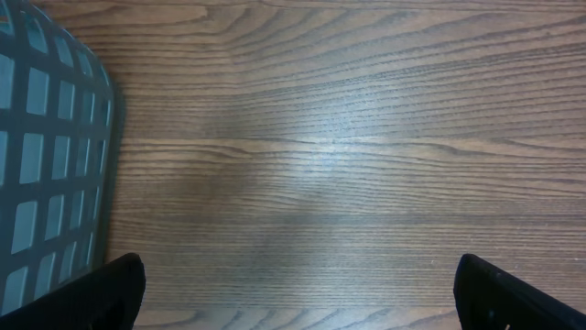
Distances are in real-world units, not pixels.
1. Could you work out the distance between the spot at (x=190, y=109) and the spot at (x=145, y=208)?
10.3 cm
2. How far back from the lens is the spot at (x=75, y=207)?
20.0 cm
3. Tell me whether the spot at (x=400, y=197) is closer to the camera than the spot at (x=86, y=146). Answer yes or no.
No
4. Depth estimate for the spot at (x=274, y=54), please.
27.8 cm
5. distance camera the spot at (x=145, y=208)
27.9 cm
